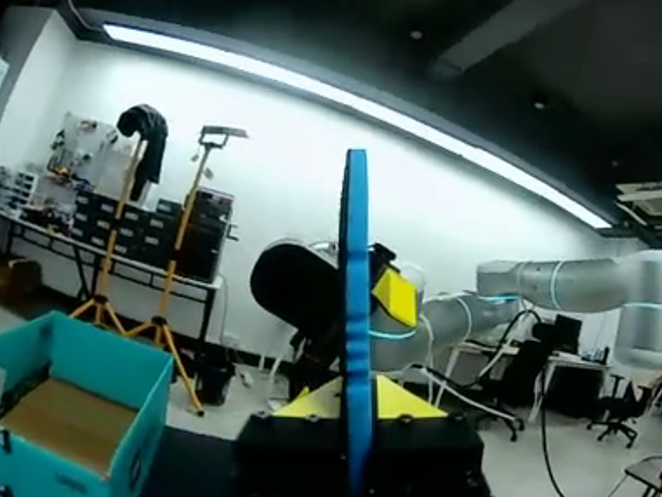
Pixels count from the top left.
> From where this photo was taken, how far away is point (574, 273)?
Around 19.8 in.
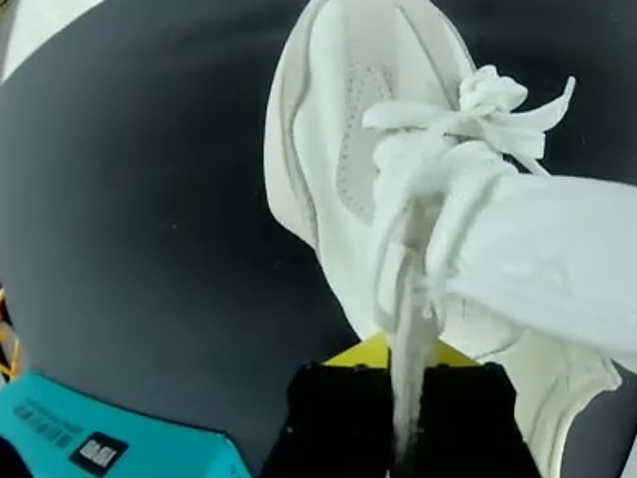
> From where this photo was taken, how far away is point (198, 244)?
Around 9.6 in.
